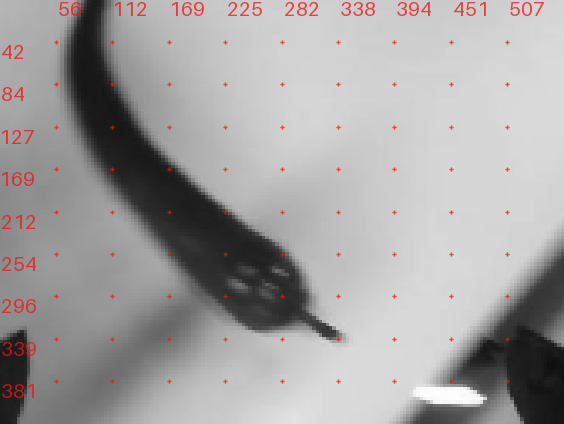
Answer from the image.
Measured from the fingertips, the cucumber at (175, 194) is 12.2 cm away.
